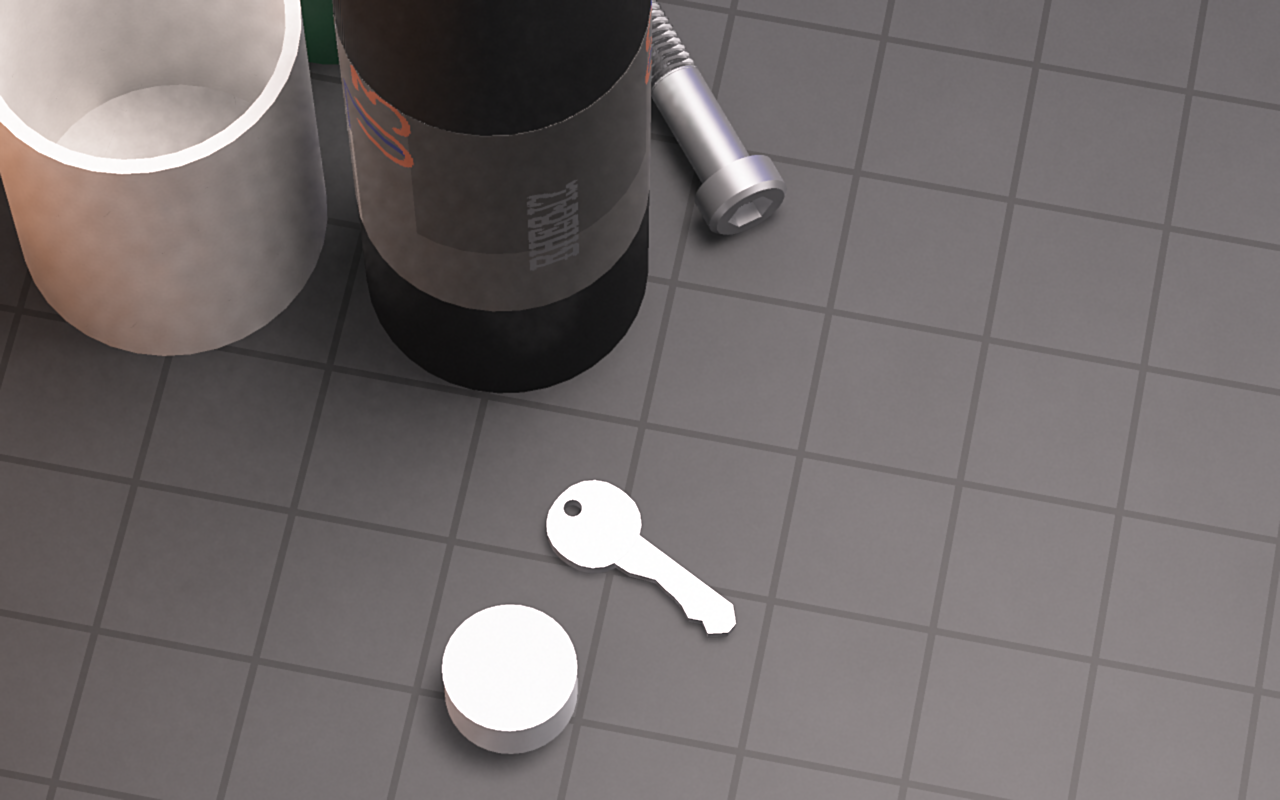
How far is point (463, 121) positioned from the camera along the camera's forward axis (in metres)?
0.80

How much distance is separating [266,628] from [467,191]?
0.12m

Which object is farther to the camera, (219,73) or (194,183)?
(219,73)

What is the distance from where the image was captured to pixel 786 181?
36.68 inches

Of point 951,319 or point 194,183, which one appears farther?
point 951,319

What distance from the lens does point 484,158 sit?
2.671 feet

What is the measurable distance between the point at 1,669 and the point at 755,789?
15.5 cm

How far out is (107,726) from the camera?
88.0 centimetres

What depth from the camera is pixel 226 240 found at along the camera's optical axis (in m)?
0.87

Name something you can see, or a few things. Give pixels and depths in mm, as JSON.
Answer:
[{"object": "key", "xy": [628, 552], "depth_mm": 893}]

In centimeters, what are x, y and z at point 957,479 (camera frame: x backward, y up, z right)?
(-90.3, -1.7, 6.6)

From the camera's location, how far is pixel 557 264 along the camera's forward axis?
33.87 inches

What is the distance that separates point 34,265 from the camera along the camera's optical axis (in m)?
0.91

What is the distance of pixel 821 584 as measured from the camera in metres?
0.89

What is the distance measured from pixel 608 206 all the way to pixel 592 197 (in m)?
0.01

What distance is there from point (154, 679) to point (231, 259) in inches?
3.42

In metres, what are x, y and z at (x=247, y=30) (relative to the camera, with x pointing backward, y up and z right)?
(-0.902, 0.077, -0.081)
